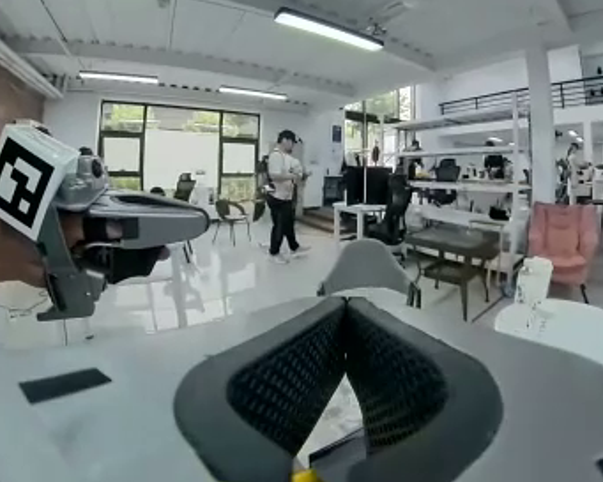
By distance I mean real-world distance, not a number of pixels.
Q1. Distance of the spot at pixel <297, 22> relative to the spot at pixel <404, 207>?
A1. 2266 millimeters or so.

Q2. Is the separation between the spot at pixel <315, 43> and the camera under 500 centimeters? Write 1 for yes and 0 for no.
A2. 1

